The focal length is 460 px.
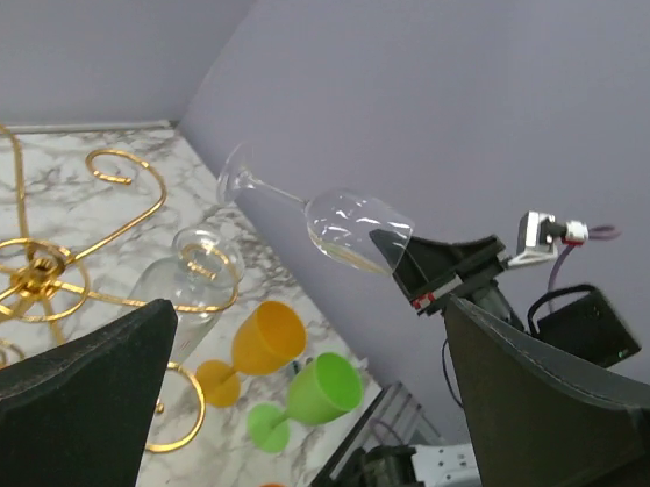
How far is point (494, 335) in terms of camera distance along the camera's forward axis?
10.7 centimetres

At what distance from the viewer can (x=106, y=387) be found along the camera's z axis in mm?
104

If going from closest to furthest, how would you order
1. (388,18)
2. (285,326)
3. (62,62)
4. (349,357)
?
(285,326)
(62,62)
(388,18)
(349,357)

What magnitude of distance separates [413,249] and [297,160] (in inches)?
21.20

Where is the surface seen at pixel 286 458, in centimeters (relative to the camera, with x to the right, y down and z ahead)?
(-5.7, 31.9, 66.7)

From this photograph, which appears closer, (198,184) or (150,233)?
(150,233)

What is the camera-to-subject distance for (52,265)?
0.841 feet

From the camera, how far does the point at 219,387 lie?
2.152ft

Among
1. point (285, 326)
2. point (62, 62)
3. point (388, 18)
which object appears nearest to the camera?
point (285, 326)

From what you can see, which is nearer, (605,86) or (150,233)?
(605,86)

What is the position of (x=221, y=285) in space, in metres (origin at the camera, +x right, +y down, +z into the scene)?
(-0.074, 0.030, 0.326)

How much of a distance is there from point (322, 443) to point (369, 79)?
0.623 meters

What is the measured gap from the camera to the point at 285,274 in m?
0.934

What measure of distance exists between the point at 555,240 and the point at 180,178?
0.715 metres

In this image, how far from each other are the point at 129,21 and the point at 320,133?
367 mm

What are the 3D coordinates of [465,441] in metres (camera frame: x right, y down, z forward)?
(0.285, 0.400, 0.907)

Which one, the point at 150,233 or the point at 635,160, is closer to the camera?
the point at 635,160

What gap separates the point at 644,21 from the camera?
599mm

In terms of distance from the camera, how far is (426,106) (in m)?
0.771

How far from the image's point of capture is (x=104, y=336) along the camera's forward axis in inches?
4.28

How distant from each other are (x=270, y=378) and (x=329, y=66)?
1.840 ft

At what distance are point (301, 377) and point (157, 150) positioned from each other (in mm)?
571

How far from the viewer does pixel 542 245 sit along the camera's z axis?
412mm
